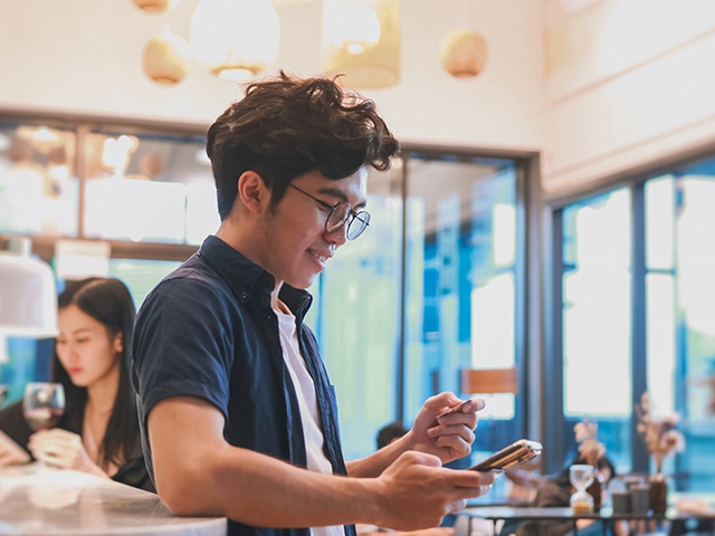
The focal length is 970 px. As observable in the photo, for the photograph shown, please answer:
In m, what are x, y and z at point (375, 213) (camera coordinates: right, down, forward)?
(0.10, -0.29, 5.25)

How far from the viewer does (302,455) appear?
123 cm

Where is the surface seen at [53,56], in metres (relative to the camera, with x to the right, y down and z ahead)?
(-1.46, -1.02, 4.66)

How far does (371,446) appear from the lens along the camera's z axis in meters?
5.05

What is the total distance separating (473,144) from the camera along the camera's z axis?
205 inches

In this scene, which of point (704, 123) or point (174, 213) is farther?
point (174, 213)

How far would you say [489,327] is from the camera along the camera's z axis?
537 centimetres

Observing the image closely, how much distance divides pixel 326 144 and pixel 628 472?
387 centimetres

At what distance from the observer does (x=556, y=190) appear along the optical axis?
5.21 meters

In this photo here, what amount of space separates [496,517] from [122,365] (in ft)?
4.48

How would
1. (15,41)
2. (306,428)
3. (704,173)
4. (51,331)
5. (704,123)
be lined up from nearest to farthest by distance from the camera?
(51,331), (306,428), (704,173), (704,123), (15,41)

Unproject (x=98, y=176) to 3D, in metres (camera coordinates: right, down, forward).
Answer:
(-1.28, -0.45, 4.82)

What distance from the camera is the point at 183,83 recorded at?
4824mm

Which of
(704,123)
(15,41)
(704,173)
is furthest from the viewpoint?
(15,41)

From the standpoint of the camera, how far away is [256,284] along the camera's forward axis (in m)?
1.26

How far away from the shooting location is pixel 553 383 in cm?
529

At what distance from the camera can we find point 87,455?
2.28 meters

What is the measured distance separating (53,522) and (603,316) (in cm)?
447

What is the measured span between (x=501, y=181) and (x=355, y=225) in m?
4.15

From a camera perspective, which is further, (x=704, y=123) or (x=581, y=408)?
(x=581, y=408)

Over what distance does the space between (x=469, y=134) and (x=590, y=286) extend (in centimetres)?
104

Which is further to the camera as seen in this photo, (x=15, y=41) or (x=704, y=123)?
(x=15, y=41)

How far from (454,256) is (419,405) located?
2.75 ft
